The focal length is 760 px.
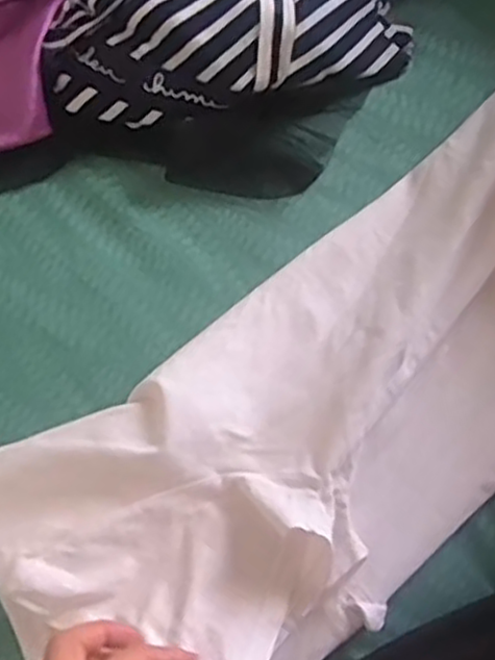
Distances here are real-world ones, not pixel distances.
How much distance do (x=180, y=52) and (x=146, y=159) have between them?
8.3 centimetres

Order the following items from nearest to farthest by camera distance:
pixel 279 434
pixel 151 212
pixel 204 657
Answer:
pixel 204 657 < pixel 279 434 < pixel 151 212

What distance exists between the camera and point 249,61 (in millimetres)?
536

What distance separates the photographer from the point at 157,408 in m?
0.484

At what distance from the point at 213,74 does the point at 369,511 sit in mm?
320

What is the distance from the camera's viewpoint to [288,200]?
1.829ft

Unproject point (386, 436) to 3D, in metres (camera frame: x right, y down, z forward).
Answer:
(0.092, 0.070, 0.500)

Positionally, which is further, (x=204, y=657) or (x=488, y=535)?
(x=488, y=535)

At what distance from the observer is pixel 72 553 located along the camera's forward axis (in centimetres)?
47.7

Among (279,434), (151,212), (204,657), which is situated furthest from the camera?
(151,212)

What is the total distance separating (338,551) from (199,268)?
21.6cm

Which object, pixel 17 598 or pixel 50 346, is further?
pixel 50 346

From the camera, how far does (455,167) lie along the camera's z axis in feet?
1.755

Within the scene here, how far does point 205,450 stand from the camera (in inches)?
19.18

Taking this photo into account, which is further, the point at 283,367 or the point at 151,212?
the point at 151,212

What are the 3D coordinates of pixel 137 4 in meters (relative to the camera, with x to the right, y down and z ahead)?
(-0.079, -0.233, 0.534)

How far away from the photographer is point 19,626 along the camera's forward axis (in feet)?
1.590

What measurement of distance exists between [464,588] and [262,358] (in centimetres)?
20.1

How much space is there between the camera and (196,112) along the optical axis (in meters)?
0.547

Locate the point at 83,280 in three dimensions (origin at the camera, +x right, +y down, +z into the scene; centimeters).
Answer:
(-11.7, -3.6, 54.3)

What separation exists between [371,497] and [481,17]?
1.285 feet

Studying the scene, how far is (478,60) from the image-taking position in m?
0.581

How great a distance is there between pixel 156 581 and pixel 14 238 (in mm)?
263
